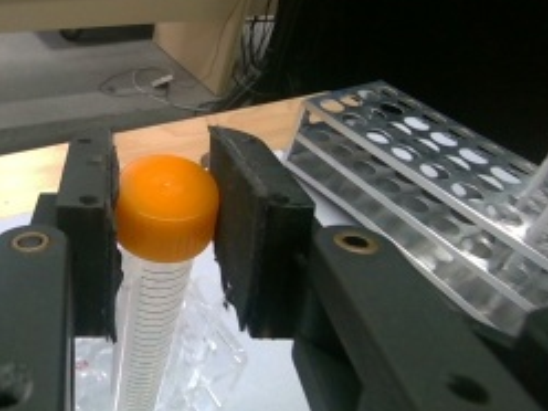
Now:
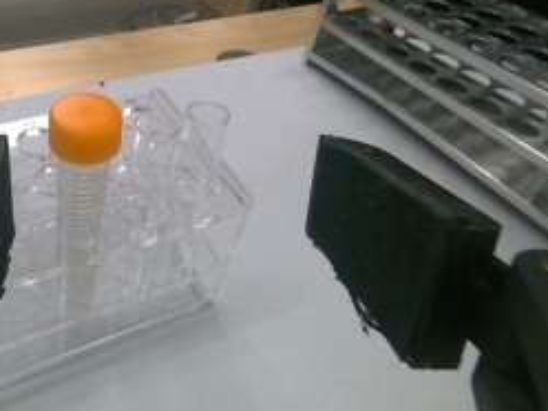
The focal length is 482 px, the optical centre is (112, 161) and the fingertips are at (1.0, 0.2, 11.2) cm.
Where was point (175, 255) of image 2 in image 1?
[179, 401]
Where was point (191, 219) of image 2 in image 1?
[193, 380]
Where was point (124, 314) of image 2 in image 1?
out of view
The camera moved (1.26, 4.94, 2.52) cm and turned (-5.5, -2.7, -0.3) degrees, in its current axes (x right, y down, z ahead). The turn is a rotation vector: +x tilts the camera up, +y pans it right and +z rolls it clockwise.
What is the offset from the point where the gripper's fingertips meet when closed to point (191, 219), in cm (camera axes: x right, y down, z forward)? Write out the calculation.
Same point in image 1: (193, 380)
Lens distortion: small
Without the rotation = (193, 380) rotated by (5.5, 2.7, 0.3) degrees = (212, 328)
Shift in y = 328 - 219 = 109 px
Pixels from centre = 328 - 161 = 167 px
Depth = (focal length × move down - pixels from centre × move ahead) / shift = (482 × 4.94 - 167 × 2.52) / 109 = (2381.08 - 420.84) / 109 = 1960.24 / 109 = 18.0 cm
Right of the camera = (x - centre x) × depth / focal length = (191 - 112) × 18.0 / 482 = 3.0 cm
Down from the camera = (y - centre y) × depth / focal length = (219 - 161) × 18.0 / 482 = 2.2 cm
Offset = (right, down, depth) - fingertips = (3.0, 2.2, 18.0) - (1.0, 0.2, 11.2) = (2.0, 2.0, 6.8) cm
Between the fingers? no
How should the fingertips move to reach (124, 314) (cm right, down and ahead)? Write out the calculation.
Same point in image 1: out of view, so can't triangulate
Depth by eye ≈ 21.0 cm
Right of the camera = (x - centre x) × depth / focal length = (124 - 112) × 21.0 / 482 = 0.5 cm
Down from the camera = (y - centre y) × depth / focal length = (314 - 161) × 21.0 / 482 = 6.7 cm
Offset = (right, down, depth) - fingertips = (0.5, 6.7, 21.0) - (1.0, 0.2, 11.2) = (-0.5, 6.5, 9.8) cm
Between the fingers? no
